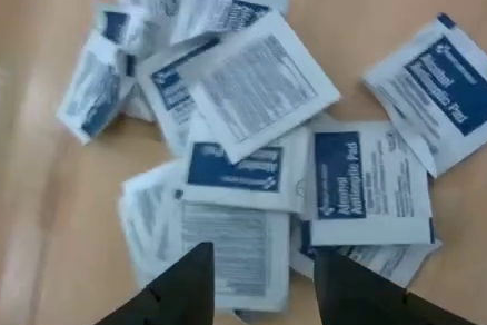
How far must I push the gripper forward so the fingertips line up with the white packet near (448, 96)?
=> Looks like 0.047 m.
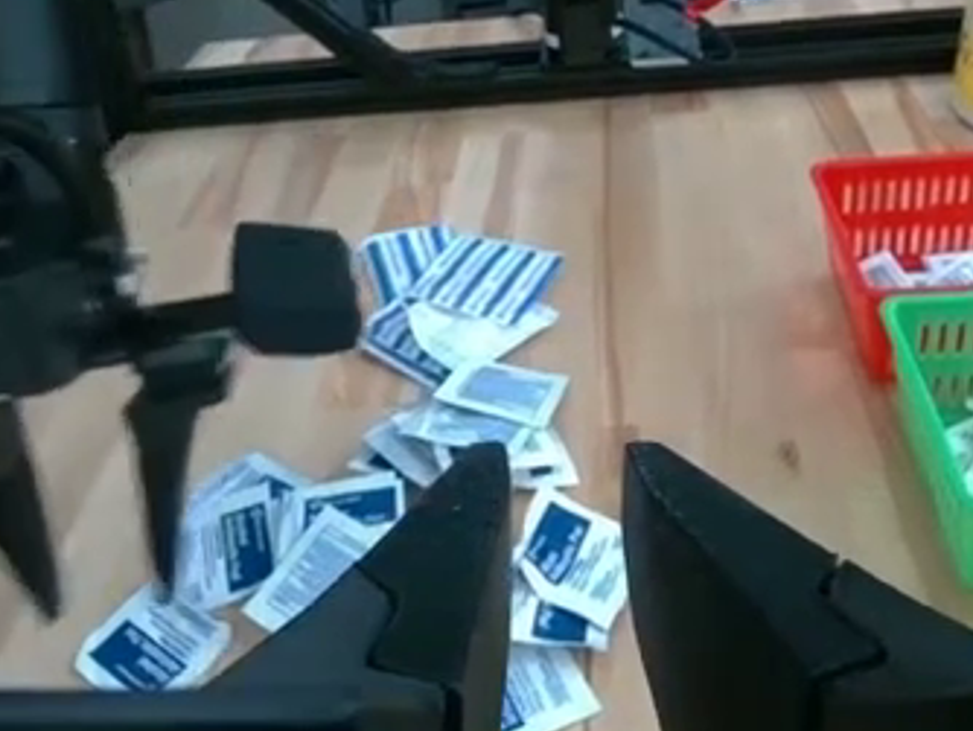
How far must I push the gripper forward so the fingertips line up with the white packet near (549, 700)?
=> Looks like 0.155 m.
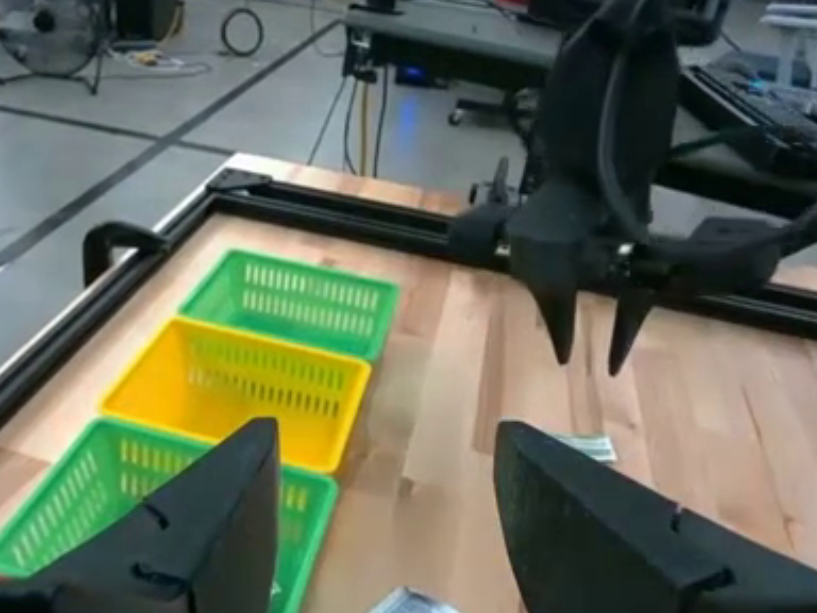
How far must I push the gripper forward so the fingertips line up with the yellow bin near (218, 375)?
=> Looks like 0.382 m.
